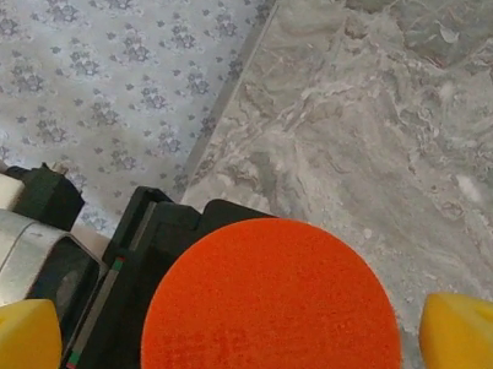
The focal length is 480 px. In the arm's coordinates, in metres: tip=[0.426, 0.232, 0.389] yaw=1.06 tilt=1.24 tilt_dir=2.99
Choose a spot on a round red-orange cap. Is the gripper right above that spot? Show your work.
Round red-orange cap: pixel (270, 335)
Where the gripper would land: (240, 319)
Error right in the image ≈ 0.006 m
Error up in the image ≈ -0.004 m
Image right, in the arm's axes = (cos(yaw), sin(yaw)) = (cos(1.06), sin(1.06)) = (0.489, 0.872)
Image up, in the arm's axes = (-sin(yaw), cos(yaw)) = (-0.872, 0.489)
Move = error right × image right + error up × image up = 0.006 × (0.489, 0.872) + (-0.004) × (-0.872, 0.489) = (0.006, 0.003) m
Goal = tip + move = (0.426, 0.232) + (0.006, 0.003) = (0.432, 0.235) m
Distance to move = √(0.006² + 0.003²) = 0.007 m
Lined up (within 0.02 m)? 0.007 < 0.02, so yes
